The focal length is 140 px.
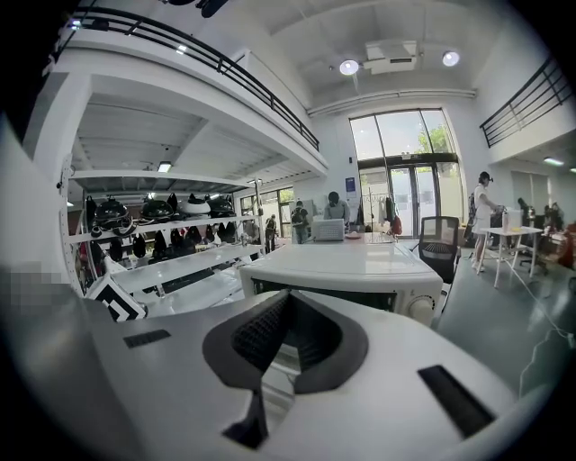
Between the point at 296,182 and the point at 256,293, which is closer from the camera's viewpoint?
the point at 256,293

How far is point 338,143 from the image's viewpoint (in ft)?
13.462

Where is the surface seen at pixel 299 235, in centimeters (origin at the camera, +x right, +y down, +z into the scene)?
(24.9, 33.2, 416.2)

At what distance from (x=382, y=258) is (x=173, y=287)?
2.233m

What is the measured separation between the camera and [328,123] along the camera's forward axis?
4.165 m

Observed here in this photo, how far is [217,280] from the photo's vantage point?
1.705 m

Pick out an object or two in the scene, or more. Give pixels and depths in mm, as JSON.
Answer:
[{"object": "oven", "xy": [343, 265], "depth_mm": 276}]

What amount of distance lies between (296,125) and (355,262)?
399.8 cm

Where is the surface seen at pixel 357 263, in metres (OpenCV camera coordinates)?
(0.146, 0.085, 0.273)

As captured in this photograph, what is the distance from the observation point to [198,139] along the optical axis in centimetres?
162.3

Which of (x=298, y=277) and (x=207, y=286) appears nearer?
(x=298, y=277)

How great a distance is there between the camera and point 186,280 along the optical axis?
1.591 metres

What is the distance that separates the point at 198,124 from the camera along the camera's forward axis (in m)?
1.499

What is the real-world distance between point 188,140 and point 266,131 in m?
1.315

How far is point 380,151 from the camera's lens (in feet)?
11.886

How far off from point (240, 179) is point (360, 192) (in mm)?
3805

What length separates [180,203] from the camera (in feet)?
3.940

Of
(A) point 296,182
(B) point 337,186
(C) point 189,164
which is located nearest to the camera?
(C) point 189,164
